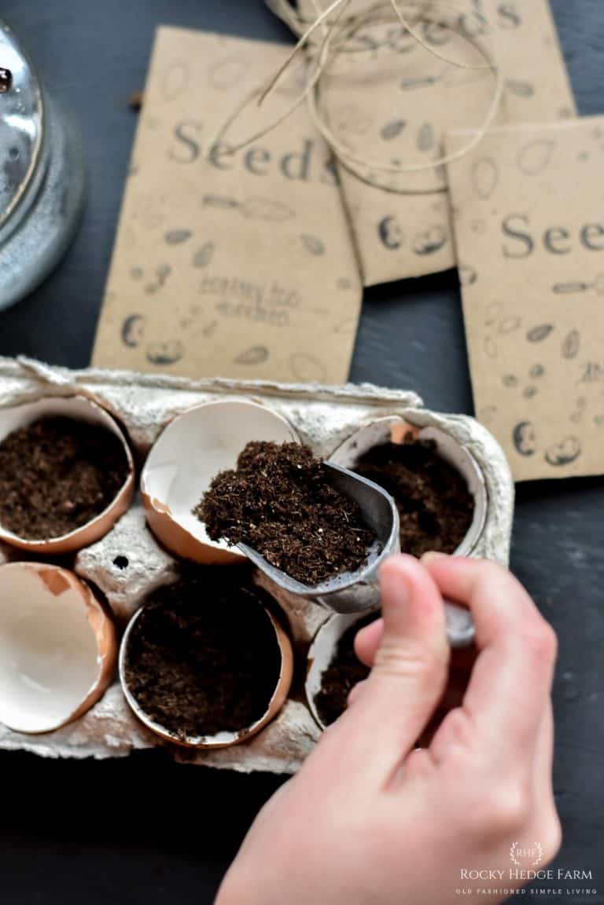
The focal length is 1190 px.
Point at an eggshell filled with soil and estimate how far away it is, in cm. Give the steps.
Pixel: (207, 662)
Edges: (163, 738), (248, 572)
Size in the image = √((248 − 163)² + (738 − 572)²) = 186 px
Actual size ≈ 5.0 cm
Distance from the camera = focal length × actual size / size in the image = 1190 × 5.0 / 186 = 32.0 cm
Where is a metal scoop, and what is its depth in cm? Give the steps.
Pixel: (366, 576)
Edges: (237, 545), (471, 641)
Size in the image = √((471 − 237)² + (641 − 545)²) = 253 px
Actual size ≈ 6.1 cm
Distance from the camera = focal length × actual size / size in the image = 1190 × 6.1 / 253 = 28.7 cm
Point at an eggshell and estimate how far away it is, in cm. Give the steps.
Pixel: (221, 736)
Edges: (129, 703), (288, 690)
Size in the image = √((288 − 129)² + (703 − 690)²) = 160 px
Actual size ≈ 4.2 cm
Distance from the camera = focal length × actual size / size in the image = 1190 × 4.2 / 160 = 31.2 cm
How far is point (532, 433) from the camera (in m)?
0.351
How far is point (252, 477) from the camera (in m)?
0.291
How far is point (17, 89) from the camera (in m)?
0.317
